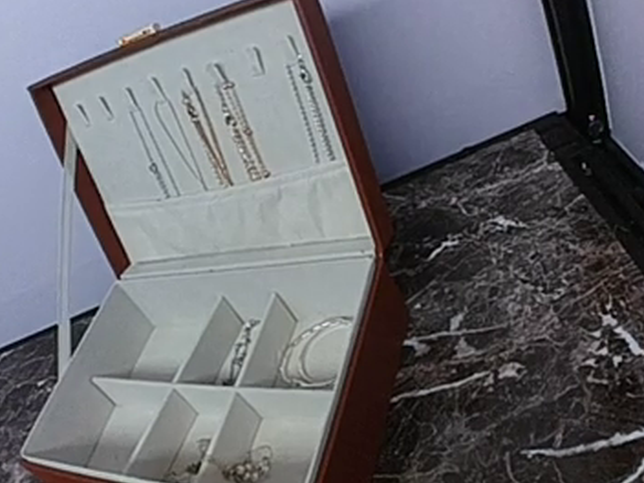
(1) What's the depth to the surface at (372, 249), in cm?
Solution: 39.6
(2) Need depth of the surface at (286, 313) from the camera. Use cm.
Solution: 44.0
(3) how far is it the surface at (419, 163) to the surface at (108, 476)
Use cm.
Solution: 36.8
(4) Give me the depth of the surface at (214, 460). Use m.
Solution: 0.357
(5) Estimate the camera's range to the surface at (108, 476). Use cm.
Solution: 34.0
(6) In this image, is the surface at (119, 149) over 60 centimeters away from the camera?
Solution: no
